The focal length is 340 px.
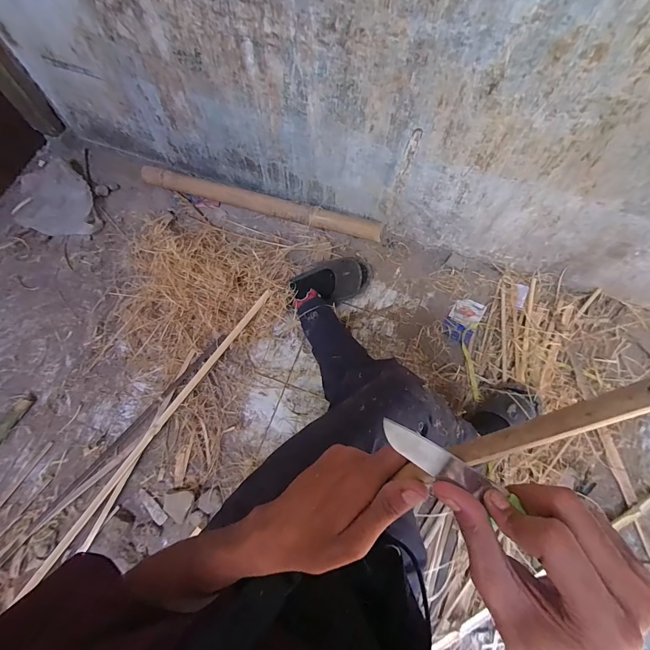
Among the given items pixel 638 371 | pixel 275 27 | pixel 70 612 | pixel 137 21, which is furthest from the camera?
pixel 638 371

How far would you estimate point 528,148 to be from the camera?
76.6 cm

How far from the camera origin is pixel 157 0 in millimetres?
771

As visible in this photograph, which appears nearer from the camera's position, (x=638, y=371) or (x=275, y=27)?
(x=275, y=27)

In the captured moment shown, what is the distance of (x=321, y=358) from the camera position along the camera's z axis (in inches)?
35.41

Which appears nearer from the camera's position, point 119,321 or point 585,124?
point 585,124

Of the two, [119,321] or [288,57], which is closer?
[288,57]

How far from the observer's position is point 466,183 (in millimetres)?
904

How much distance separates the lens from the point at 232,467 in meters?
0.932

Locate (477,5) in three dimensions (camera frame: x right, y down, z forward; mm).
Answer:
(259, -544, 579)

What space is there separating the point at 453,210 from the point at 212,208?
0.832 m

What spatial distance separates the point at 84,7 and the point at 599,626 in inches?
54.35

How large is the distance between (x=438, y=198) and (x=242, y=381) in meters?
0.789

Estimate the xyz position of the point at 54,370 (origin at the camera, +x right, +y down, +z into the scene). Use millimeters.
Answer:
(-851, 143, 1070)

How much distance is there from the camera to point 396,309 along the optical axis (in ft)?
3.603

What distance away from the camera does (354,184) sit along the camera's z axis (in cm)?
106.2

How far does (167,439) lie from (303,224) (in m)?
0.807

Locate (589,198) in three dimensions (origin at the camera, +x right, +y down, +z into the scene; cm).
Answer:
(63.9, -30.6, 82.1)

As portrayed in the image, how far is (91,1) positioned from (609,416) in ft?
4.236

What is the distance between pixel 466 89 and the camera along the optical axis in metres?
0.702

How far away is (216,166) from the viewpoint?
1235 millimetres

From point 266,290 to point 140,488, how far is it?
0.647 metres

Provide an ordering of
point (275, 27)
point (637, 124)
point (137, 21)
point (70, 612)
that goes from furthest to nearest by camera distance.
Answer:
point (137, 21), point (275, 27), point (637, 124), point (70, 612)
